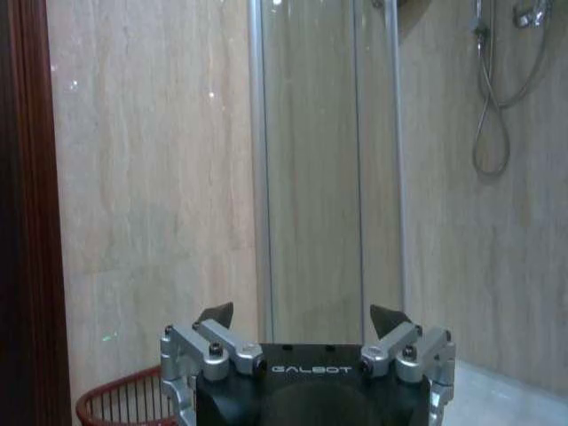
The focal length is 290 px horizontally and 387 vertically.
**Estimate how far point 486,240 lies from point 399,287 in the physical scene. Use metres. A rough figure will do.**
About 0.80 metres.

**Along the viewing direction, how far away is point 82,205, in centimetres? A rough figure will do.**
About 66 centimetres.

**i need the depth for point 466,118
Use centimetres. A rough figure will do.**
About 121 centimetres.

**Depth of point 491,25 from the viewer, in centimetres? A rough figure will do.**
About 113 centimetres.

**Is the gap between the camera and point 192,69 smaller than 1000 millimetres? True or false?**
True.

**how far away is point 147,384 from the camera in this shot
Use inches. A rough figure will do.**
About 29 inches.

